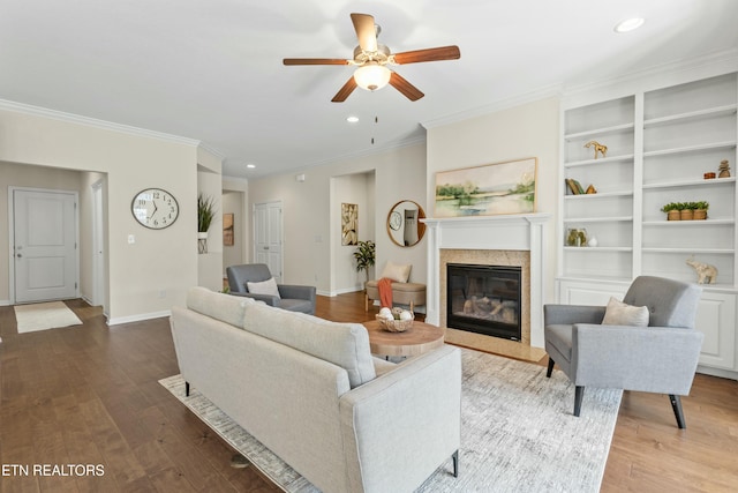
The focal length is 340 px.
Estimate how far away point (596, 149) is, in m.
3.52
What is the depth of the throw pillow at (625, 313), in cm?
235.4
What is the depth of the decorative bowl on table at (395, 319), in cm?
263.8
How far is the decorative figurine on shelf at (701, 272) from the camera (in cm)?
299.0
